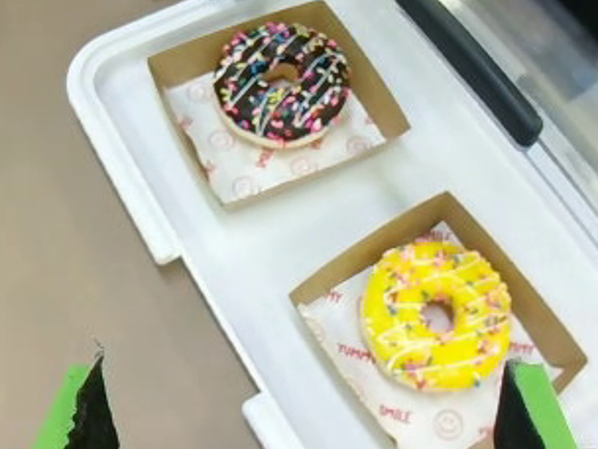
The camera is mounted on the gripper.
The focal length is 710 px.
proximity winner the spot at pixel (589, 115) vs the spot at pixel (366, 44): spot at pixel (589, 115)
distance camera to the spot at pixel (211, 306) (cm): 42.3
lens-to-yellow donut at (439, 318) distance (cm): 42.5
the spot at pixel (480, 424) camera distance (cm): 41.5
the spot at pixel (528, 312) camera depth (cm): 42.9
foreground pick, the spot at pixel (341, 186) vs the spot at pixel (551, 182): spot at pixel (551, 182)
